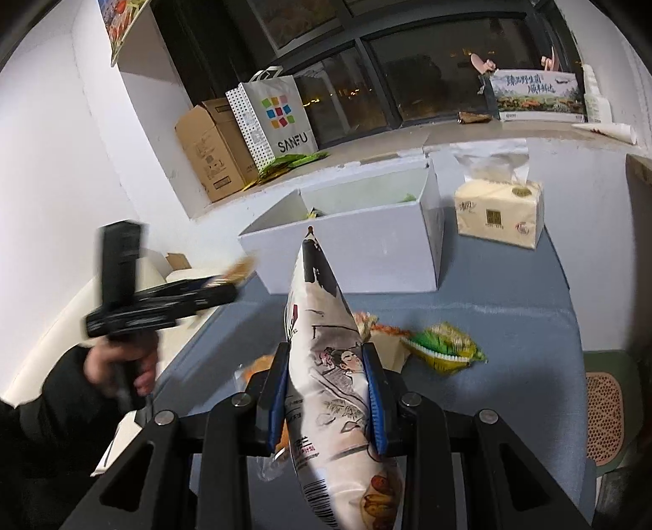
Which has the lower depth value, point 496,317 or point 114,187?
point 496,317
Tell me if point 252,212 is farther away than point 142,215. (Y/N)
N
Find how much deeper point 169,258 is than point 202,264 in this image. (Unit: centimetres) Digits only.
17.3
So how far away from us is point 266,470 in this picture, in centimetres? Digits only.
17.7
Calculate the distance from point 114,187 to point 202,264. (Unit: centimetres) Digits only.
77.2
